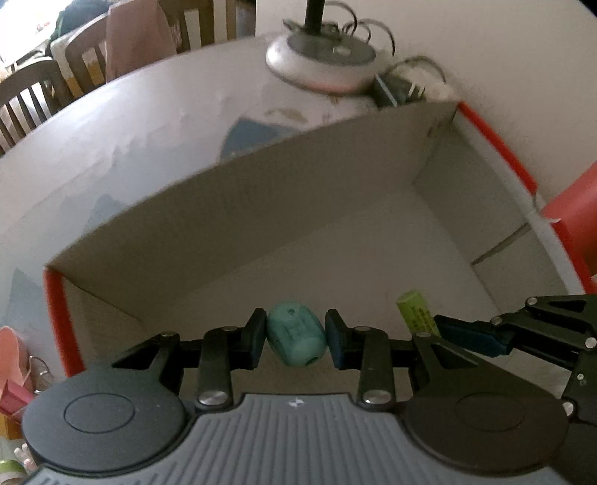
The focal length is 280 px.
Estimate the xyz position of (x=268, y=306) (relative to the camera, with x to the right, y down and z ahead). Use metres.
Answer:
(-0.019, 0.041, 0.194)

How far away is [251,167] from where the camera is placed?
0.423ft

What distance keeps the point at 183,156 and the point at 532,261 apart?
323 mm

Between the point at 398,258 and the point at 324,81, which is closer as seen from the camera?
the point at 398,258

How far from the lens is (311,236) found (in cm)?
22.2

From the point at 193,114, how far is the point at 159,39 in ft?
2.002

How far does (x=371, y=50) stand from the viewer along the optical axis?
322 mm

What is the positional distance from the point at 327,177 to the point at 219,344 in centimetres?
12.1

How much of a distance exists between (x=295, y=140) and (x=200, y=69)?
30.4 cm

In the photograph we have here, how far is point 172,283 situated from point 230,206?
0.070 m

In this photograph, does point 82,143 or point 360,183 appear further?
point 82,143

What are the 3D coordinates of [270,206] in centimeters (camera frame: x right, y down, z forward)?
(-1.5, -2.5, 16.5)

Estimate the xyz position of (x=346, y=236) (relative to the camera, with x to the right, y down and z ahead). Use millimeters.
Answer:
(41, -9, 224)

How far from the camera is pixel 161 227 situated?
0.412 feet

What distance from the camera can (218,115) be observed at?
0.276m

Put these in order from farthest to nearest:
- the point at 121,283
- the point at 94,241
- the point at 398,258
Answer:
the point at 398,258 > the point at 121,283 > the point at 94,241

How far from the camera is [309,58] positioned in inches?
11.74

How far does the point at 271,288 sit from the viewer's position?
0.656ft

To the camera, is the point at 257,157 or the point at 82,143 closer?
the point at 257,157

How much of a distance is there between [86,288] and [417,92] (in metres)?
0.373

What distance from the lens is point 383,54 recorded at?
323 mm

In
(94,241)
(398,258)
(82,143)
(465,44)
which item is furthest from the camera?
(465,44)

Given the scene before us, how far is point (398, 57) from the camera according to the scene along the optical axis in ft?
1.466
